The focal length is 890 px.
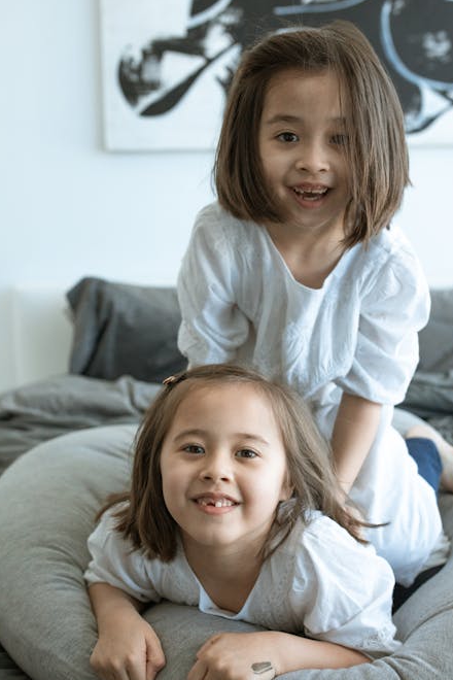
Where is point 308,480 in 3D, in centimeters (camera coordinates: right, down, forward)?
(12, 20, 128)

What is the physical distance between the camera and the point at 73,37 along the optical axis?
319 centimetres

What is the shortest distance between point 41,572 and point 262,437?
0.43 m

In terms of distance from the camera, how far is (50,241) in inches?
130

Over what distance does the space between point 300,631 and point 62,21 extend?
8.36 ft

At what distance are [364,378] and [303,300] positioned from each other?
173mm

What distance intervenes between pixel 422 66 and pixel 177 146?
0.91 meters

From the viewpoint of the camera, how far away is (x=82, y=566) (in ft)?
4.66

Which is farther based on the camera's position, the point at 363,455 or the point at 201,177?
the point at 201,177

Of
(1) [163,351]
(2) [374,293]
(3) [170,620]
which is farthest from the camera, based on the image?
(1) [163,351]

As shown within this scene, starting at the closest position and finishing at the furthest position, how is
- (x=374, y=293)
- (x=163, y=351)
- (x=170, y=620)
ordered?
1. (x=170, y=620)
2. (x=374, y=293)
3. (x=163, y=351)

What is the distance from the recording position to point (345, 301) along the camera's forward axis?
4.80 ft

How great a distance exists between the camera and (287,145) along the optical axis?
1323 mm

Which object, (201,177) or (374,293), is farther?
(201,177)

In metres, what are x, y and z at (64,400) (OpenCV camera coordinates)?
(-0.47, 0.17, 2.57)

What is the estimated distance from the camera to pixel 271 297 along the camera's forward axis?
4.86 ft

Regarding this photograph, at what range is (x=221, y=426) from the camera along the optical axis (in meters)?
1.18

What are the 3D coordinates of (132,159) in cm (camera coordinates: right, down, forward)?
(-34, -66, 325)

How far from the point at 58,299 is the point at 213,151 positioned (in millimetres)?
772

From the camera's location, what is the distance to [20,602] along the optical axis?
1317mm

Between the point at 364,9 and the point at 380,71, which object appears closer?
the point at 380,71

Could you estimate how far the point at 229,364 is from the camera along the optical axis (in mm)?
1323

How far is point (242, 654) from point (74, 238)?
241cm
